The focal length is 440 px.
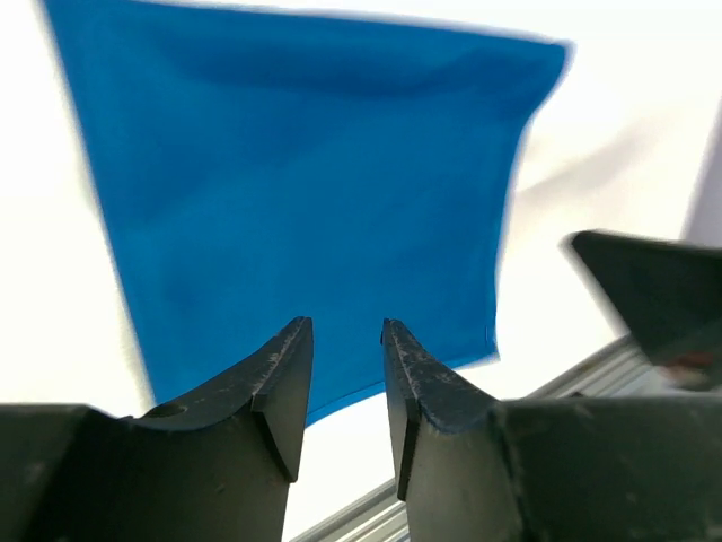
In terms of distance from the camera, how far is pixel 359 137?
24.5cm

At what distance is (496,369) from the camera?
1.395 ft

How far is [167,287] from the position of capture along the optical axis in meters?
0.221

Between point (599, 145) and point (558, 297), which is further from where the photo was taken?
point (558, 297)

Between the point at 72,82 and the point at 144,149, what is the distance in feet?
0.112

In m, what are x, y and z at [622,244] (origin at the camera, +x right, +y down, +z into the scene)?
(0.141, -0.018, 0.239)

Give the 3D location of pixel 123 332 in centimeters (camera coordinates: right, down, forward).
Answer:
(-12.1, 2.8, 22.0)

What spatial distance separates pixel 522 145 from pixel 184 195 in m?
0.237

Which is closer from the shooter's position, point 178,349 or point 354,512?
point 178,349

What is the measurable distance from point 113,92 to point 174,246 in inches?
2.82

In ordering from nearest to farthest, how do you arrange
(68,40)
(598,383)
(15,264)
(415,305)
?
(68,40), (15,264), (415,305), (598,383)

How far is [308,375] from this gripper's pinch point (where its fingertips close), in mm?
21

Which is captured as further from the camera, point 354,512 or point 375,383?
point 354,512

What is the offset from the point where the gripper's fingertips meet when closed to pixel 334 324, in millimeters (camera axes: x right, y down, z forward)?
(-14, 15, 140)

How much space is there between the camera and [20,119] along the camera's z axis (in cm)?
16.7

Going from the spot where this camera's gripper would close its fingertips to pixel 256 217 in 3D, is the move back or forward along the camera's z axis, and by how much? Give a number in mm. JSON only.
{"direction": "forward", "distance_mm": 82}

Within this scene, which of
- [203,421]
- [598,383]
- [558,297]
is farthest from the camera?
[598,383]

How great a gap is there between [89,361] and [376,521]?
1.003 ft

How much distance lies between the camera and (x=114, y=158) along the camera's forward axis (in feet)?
0.612

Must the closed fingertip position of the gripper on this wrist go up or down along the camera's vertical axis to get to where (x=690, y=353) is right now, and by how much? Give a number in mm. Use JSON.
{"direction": "down", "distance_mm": 20}

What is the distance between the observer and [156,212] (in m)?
0.204

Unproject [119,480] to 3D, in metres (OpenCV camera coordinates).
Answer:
(-0.023, 0.019, 0.040)

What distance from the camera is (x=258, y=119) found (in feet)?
0.695

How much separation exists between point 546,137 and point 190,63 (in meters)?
0.256

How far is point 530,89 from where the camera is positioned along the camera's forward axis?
293 mm

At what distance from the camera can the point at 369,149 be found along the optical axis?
251 mm

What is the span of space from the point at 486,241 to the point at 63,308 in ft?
0.892
